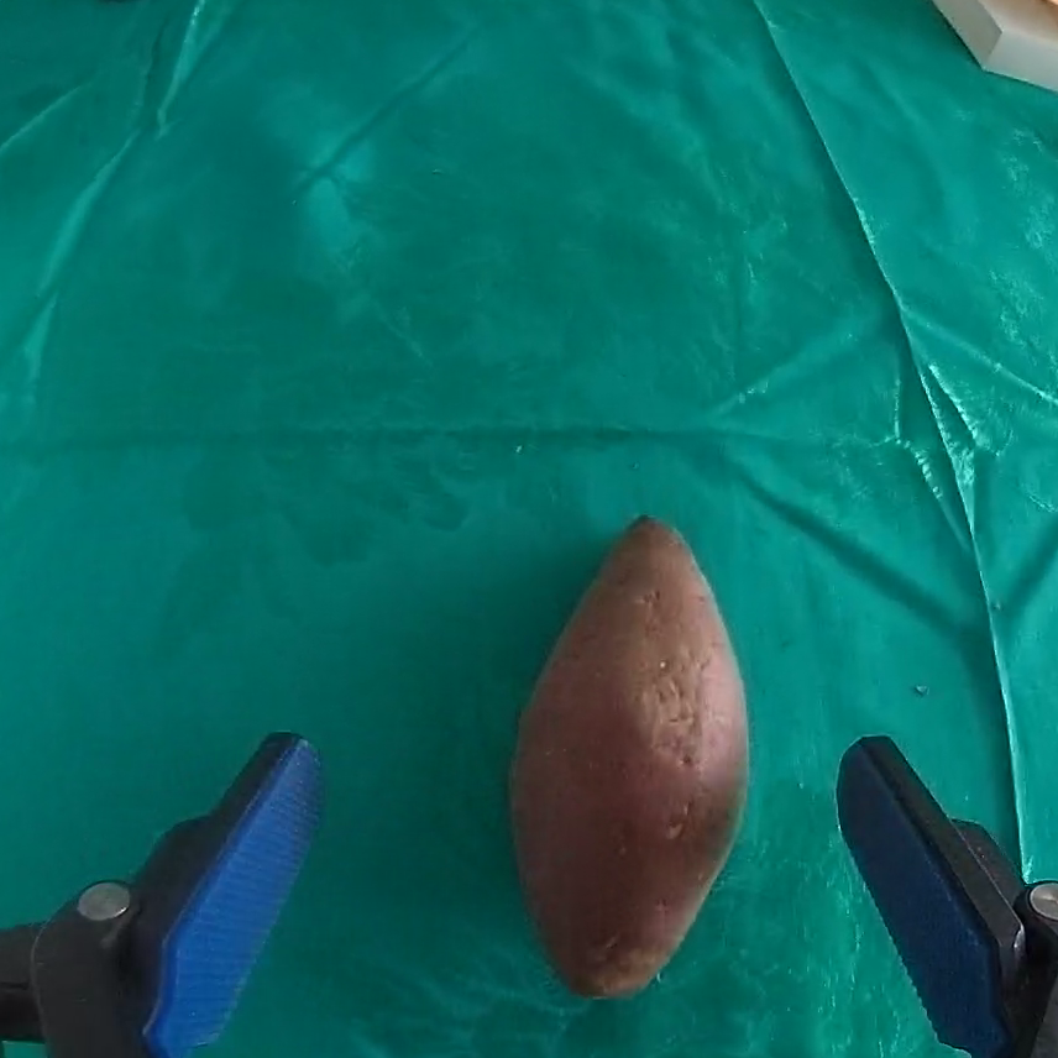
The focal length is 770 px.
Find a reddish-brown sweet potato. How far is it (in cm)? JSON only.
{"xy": [633, 727], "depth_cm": 11.3}
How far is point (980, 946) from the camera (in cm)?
6.7
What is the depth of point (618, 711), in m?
0.114
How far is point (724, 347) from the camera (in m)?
0.181
